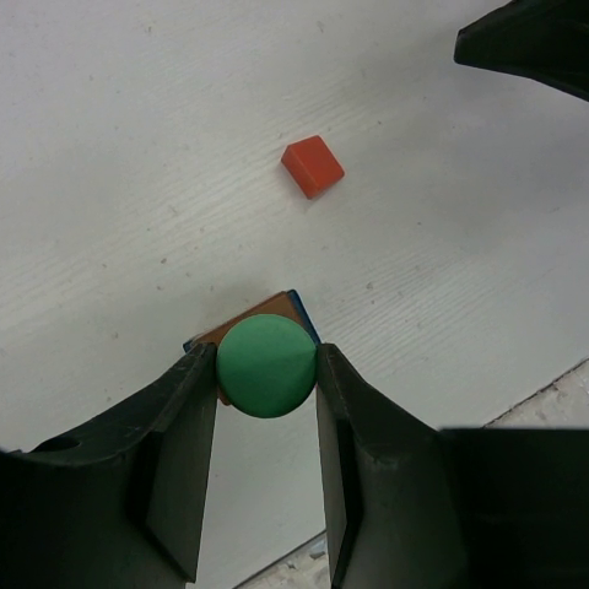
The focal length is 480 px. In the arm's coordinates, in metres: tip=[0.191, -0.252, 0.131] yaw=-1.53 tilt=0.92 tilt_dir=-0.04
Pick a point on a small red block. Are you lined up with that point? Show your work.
Small red block: pixel (312, 165)
Spot straight below the gripper: (262, 377)
Gap right in the image ≈ 0.034 m
Gap up in the image ≈ 0.107 m
Image right, in the arm's axes = (cos(yaw), sin(yaw)) = (cos(-1.53), sin(-1.53)) = (0.041, -0.999)
Image up, in the arm's axes = (-sin(yaw), cos(yaw)) = (0.999, 0.041)
Move = gap right * image right + gap up * image up = 0.034 * (0.041, -0.999) + 0.107 * (0.999, 0.041) = (0.108, -0.030) m
New position = tip + move = (0.191, -0.252) + (0.108, -0.030) = (0.299, -0.282) m
Distance to move = sqrt(0.108^2 + (-0.030)^2) = 0.112 m
Lined up (within 0.02 m)? 0.112 >= 0.02, so no
